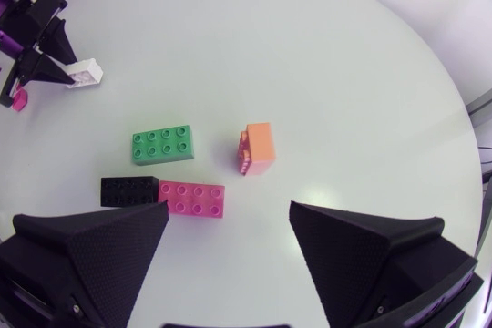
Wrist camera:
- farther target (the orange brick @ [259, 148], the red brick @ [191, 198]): red brick
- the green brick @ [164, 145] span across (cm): 3.5
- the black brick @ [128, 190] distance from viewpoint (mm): 187
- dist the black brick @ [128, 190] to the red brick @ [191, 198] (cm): 6.6
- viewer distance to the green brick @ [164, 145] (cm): 20.0
